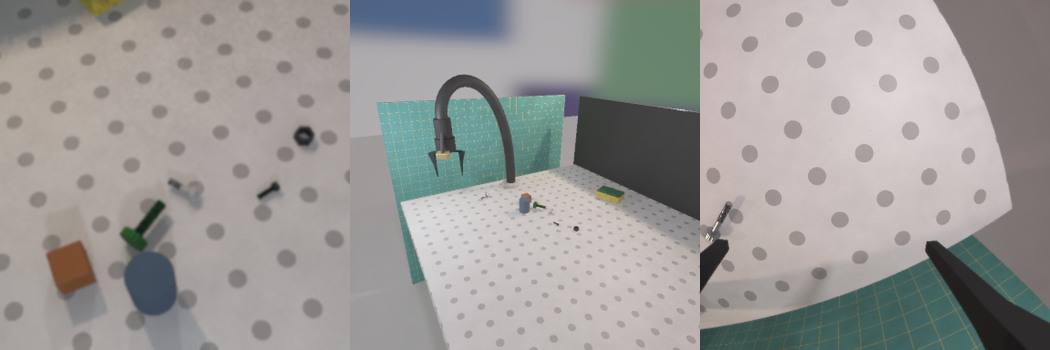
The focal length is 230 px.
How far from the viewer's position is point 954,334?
29.6 centimetres

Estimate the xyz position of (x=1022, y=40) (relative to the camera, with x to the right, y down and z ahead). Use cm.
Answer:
(74.6, -62.8, 86.2)

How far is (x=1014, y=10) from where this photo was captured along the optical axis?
82.8 centimetres

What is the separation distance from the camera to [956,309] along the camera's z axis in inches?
13.42

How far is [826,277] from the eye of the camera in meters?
0.26

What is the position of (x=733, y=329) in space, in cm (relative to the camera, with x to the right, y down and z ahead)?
(-36.2, 42.8, 45.7)

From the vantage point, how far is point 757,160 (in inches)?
8.61

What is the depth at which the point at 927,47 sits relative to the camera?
222 millimetres

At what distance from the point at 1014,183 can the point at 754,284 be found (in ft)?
3.65

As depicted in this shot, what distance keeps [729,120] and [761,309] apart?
25.0 cm

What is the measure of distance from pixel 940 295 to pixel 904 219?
0.24m

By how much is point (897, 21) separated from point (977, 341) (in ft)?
1.39

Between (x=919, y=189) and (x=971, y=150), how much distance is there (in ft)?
0.25

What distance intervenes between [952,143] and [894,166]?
6.9 centimetres

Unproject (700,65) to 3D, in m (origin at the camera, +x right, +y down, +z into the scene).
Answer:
(-0.185, -0.123, 0.186)

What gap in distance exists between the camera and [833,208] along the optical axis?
0.24 meters

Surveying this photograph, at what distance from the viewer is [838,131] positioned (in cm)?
22.6

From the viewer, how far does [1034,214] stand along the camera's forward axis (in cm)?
105.6
